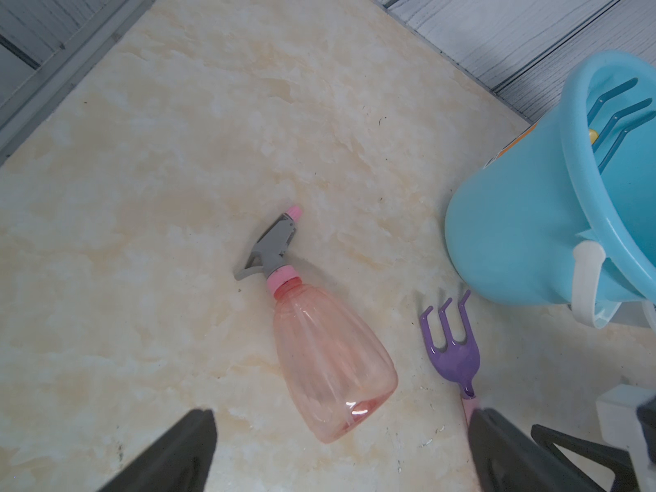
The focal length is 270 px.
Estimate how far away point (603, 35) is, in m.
0.382
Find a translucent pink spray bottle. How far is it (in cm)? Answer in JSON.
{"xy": [337, 364], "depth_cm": 20.6}
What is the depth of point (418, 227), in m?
0.352
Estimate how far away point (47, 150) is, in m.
0.239
